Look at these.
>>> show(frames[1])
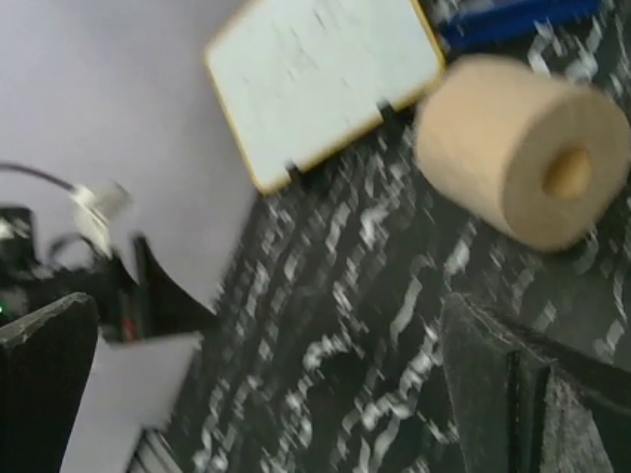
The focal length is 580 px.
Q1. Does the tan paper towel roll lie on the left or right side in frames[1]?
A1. right

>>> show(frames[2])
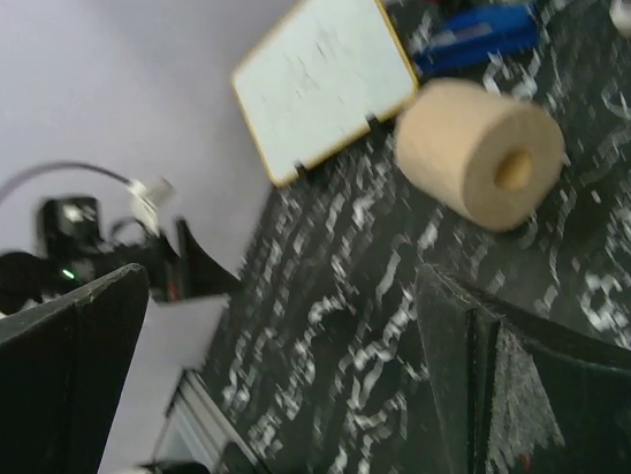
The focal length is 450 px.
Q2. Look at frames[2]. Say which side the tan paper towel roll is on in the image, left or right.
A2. right

